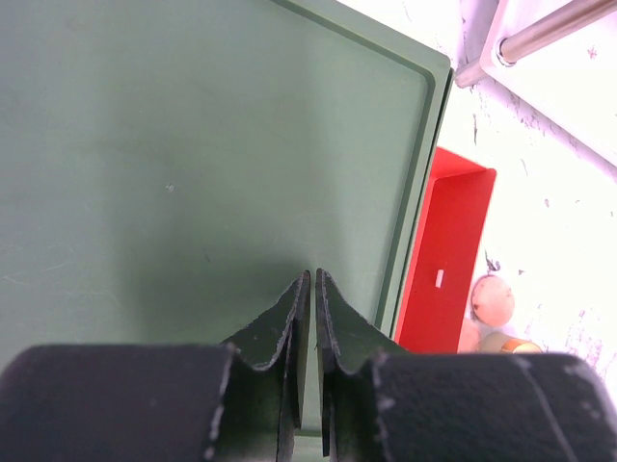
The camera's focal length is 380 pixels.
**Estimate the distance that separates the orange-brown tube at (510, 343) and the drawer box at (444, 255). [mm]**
188 mm

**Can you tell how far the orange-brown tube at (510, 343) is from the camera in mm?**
424 mm

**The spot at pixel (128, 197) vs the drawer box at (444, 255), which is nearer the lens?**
the spot at pixel (128, 197)

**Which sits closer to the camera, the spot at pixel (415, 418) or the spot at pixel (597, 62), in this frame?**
the spot at pixel (415, 418)

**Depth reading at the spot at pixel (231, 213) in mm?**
139 mm

